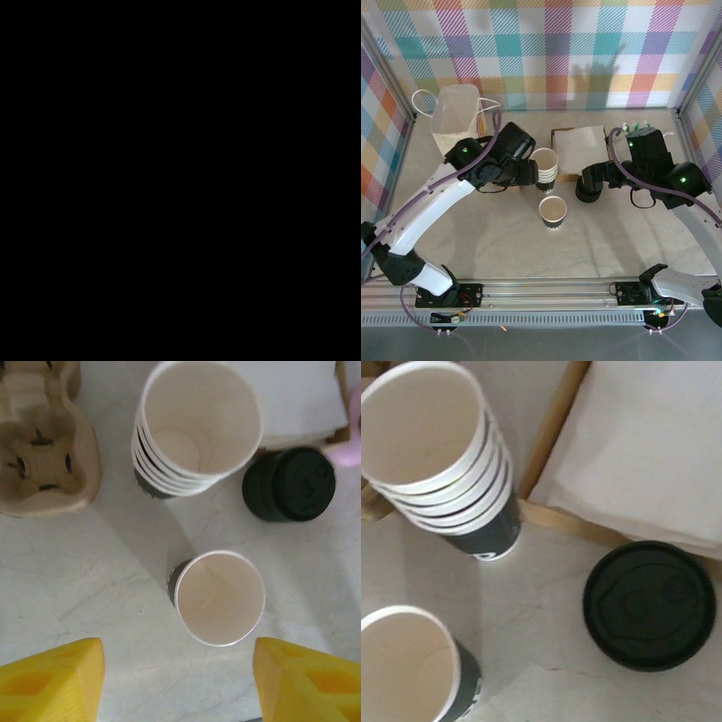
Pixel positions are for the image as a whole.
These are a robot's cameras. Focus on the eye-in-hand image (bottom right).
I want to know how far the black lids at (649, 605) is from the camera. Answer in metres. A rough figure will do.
0.32
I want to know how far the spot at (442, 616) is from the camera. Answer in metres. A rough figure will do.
0.42
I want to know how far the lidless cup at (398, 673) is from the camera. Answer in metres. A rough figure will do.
0.37
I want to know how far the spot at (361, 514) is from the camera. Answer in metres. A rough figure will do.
0.40
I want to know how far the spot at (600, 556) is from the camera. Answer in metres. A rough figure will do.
0.42
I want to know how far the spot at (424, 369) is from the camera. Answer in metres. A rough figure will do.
0.29
